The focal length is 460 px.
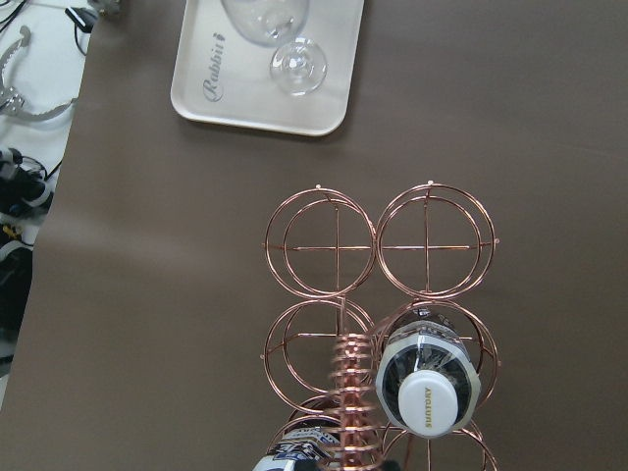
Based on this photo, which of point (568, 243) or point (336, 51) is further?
point (336, 51)

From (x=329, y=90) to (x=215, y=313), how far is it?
31.2cm

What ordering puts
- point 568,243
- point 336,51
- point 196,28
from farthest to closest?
point 196,28
point 336,51
point 568,243

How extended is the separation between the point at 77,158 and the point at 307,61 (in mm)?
349

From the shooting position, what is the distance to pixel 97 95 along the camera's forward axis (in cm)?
63.3

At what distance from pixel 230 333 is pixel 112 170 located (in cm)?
27.5

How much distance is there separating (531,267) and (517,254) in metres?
0.02

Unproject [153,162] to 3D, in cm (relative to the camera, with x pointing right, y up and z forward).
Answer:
(-21.5, 10.1, 61.0)

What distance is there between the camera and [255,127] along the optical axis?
0.58 m

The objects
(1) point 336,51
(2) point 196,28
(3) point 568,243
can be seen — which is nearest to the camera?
(3) point 568,243

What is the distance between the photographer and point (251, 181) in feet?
1.91

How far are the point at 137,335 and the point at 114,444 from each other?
147 mm

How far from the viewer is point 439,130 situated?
53.7 centimetres

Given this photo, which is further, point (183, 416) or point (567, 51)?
point (183, 416)

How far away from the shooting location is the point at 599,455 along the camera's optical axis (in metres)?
0.49

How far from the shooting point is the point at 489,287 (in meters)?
0.52

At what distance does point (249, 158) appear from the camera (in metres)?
0.58

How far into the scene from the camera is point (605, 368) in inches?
19.67

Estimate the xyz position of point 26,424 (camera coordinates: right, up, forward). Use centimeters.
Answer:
(-39.1, -25.4, 61.7)

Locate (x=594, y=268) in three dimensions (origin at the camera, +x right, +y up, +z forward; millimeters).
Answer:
(310, -34, 506)

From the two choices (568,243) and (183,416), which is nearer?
(568,243)

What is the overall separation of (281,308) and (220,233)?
0.410ft

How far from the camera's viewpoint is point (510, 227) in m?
0.52
